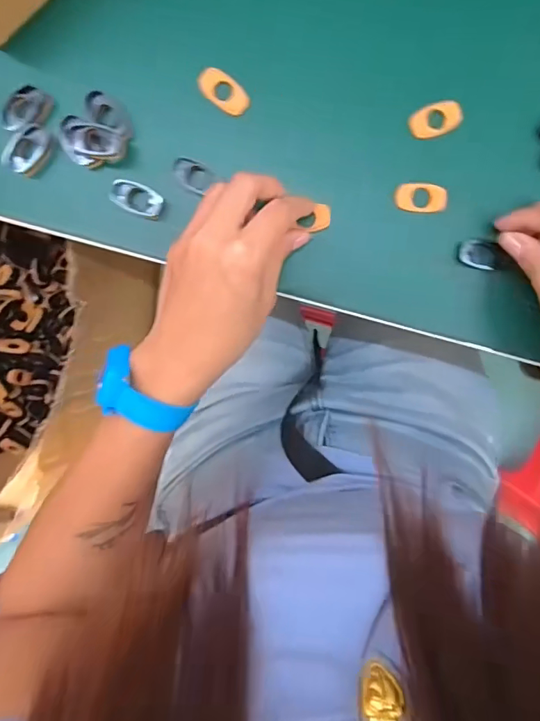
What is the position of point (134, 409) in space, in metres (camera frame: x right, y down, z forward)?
(-0.078, 0.027, 0.292)

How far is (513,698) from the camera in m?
0.179

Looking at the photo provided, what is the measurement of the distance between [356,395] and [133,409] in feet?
0.848

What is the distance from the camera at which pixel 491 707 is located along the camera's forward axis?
0.583 feet

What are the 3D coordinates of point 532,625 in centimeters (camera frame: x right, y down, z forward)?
(10.4, 10.4, 19.6)

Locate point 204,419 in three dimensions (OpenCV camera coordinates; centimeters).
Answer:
(-6.2, 5.5, 48.7)

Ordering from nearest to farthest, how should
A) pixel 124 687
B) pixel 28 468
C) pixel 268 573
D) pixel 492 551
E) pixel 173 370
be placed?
1. pixel 124 687
2. pixel 492 551
3. pixel 268 573
4. pixel 173 370
5. pixel 28 468

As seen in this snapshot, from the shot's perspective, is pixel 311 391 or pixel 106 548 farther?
pixel 311 391

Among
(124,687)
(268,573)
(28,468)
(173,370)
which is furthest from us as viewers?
(28,468)

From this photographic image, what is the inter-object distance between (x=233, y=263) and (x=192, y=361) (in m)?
0.062

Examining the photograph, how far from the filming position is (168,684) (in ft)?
0.647

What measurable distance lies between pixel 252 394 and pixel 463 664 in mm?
319

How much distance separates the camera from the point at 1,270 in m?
0.585

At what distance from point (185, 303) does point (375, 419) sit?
24.8 cm

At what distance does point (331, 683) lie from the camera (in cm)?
20.5

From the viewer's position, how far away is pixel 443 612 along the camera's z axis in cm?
20.7

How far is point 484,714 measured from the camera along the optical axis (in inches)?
6.95

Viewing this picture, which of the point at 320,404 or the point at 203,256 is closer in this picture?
the point at 203,256

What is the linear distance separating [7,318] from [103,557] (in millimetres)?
391

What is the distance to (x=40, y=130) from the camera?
317 mm

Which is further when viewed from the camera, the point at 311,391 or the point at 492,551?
the point at 311,391

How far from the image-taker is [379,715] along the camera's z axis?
0.192m

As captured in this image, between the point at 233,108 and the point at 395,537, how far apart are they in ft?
0.890
